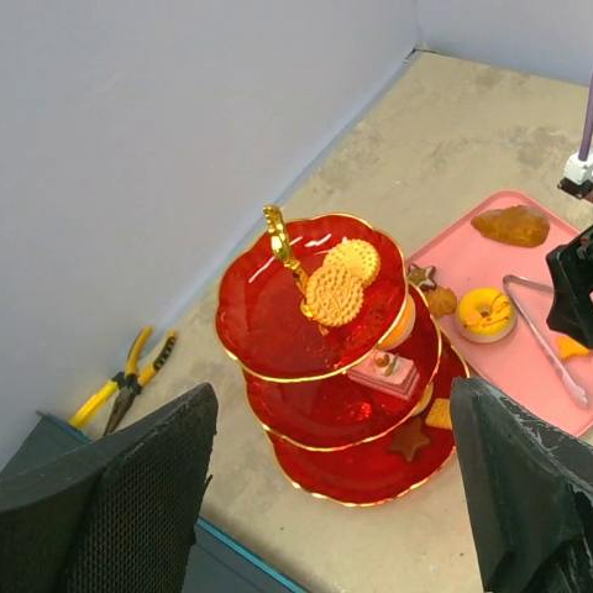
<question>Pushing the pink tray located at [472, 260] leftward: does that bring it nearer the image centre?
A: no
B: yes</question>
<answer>B</answer>
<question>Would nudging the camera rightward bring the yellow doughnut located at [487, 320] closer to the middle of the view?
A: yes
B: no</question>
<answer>A</answer>
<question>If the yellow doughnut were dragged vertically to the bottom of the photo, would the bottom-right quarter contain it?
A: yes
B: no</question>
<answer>A</answer>
